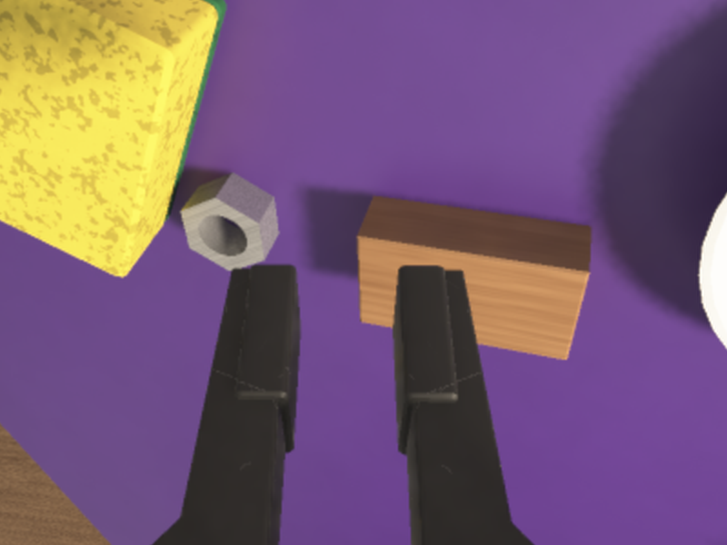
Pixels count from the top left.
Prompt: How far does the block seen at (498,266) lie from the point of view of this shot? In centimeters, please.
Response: Depth: 23.8 cm.

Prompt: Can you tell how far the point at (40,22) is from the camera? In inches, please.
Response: It's roughly 7.9 in from the lens.

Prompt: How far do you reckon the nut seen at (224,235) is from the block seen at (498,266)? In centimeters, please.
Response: Estimated: 11.3 cm.

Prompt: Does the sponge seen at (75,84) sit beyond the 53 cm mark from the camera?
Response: No

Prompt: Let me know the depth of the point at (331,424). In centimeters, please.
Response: That's 37.2 cm.

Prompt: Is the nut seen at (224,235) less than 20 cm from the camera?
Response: No

